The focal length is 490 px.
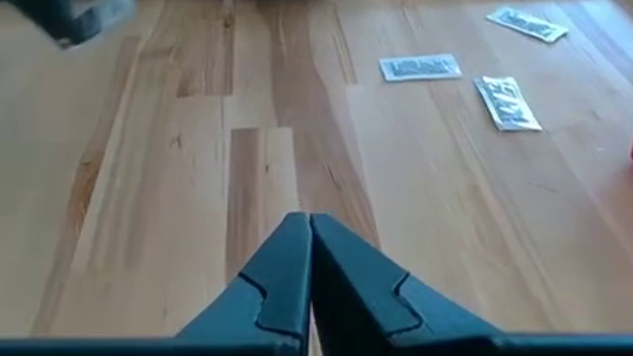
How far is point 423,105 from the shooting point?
1.230ft

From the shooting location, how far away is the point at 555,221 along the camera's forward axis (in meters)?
0.305

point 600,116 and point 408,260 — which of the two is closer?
point 408,260

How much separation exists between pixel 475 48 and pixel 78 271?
1.172 feet

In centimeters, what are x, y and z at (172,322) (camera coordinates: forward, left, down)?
(24.8, 7.4, 7.4)

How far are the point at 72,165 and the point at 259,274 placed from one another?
0.291m

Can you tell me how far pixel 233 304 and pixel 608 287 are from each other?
10.61 inches

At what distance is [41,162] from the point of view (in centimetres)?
31.8

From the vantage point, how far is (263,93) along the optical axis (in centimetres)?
37.9

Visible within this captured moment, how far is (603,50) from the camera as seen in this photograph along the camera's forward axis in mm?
435

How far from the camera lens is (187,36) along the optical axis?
43.3 cm

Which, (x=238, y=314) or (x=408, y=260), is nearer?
(x=238, y=314)

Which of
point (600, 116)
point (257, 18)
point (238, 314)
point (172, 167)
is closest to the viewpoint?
point (238, 314)

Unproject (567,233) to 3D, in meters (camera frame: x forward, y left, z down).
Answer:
(0.299, -0.143, 0.031)

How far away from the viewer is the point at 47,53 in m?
0.410

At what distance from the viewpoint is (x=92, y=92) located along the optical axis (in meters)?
0.373

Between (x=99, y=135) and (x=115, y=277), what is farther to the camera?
(x=99, y=135)

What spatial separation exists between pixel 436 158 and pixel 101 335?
0.231m

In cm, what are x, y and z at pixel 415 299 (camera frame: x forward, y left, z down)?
(6.9, -1.3, 1.6)

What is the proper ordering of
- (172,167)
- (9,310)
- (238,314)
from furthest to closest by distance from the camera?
1. (172,167)
2. (9,310)
3. (238,314)

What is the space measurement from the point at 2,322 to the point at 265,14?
0.343 m

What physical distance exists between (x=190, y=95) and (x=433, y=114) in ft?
0.611

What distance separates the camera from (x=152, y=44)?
0.424 meters
